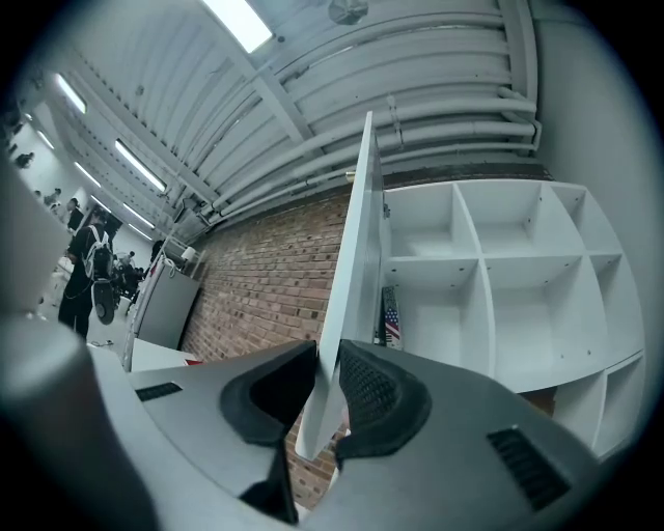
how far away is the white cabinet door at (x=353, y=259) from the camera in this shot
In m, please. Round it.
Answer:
0.12 m.
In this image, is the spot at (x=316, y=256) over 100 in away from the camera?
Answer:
Nope.
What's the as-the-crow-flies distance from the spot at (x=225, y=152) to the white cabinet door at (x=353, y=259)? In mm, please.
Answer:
2358 mm.
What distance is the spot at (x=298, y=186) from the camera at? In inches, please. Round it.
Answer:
54 in.
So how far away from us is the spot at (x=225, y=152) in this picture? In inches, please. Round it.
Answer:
59 in.
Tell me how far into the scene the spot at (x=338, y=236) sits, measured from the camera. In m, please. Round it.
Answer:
1.01 m.
